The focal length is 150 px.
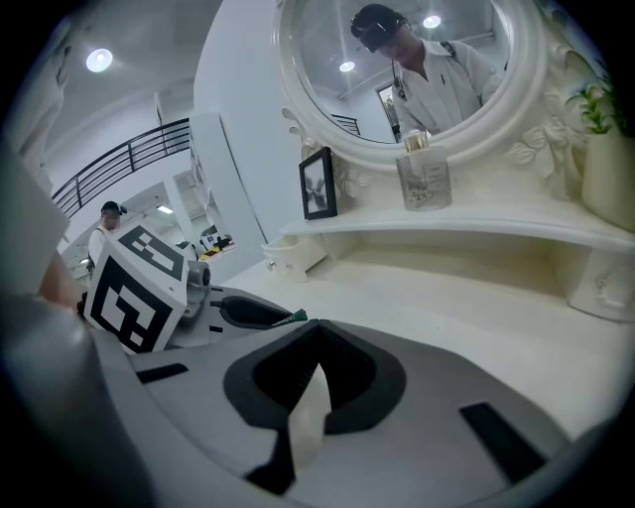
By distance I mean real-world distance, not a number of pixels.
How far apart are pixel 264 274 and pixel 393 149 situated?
16.39 inches

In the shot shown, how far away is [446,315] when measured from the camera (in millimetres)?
127

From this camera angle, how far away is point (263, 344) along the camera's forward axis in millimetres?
70

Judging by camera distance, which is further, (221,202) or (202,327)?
(221,202)

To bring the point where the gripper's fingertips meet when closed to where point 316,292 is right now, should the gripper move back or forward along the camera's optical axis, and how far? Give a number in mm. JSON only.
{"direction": "forward", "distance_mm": 146}

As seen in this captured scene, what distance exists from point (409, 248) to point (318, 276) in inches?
7.55

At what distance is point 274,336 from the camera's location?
7.9 cm

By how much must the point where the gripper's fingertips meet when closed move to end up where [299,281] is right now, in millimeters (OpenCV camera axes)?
(-32, 12, 190)

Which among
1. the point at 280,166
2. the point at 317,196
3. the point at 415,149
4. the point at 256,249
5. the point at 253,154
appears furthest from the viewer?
the point at 256,249

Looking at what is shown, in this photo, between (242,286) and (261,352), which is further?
(242,286)

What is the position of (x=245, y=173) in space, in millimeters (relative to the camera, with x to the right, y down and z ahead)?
(-534, -555, 962)

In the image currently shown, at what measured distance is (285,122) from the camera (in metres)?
0.370

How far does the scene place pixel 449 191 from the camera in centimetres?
14.8

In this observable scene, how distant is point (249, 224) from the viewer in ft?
3.904

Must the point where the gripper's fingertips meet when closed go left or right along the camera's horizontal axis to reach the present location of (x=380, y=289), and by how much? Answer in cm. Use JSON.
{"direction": "right", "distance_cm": 9.8}

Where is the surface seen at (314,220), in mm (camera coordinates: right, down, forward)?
(-12, -71, 372)

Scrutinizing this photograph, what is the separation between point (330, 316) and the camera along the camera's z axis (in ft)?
0.628

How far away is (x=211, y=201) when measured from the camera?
52.49 inches

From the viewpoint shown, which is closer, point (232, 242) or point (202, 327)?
point (202, 327)

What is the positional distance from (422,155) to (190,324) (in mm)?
281

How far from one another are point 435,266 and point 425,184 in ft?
0.431

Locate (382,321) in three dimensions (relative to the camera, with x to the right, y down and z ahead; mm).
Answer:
(74, 85, 156)

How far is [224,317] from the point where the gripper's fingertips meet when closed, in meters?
0.084

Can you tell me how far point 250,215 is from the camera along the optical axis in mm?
1186

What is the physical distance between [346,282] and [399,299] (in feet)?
0.308

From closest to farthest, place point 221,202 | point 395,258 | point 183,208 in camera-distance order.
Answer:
point 395,258
point 221,202
point 183,208

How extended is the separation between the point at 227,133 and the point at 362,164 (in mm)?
1302
